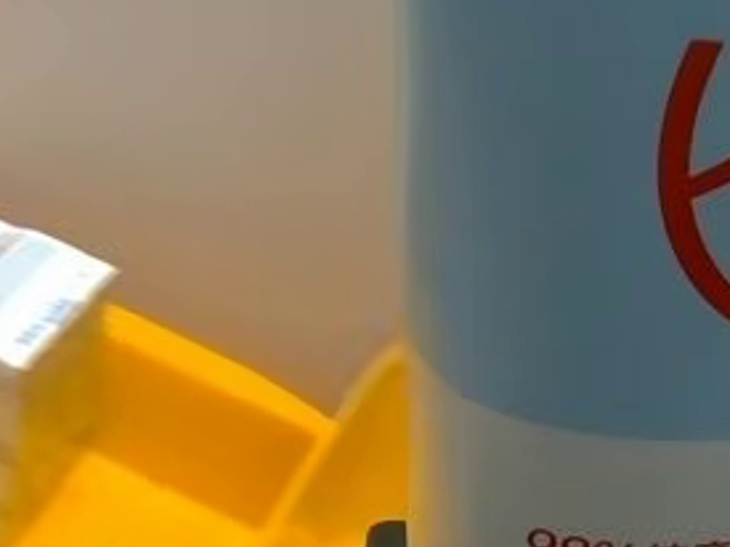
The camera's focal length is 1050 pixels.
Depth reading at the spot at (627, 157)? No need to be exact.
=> about 6 centimeters
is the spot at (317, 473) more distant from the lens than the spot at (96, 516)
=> no
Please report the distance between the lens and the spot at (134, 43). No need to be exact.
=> about 38 centimeters
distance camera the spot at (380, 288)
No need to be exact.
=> about 39 centimeters
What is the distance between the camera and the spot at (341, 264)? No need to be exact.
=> about 40 centimeters
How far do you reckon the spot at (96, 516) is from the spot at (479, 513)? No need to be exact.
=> about 36 centimeters
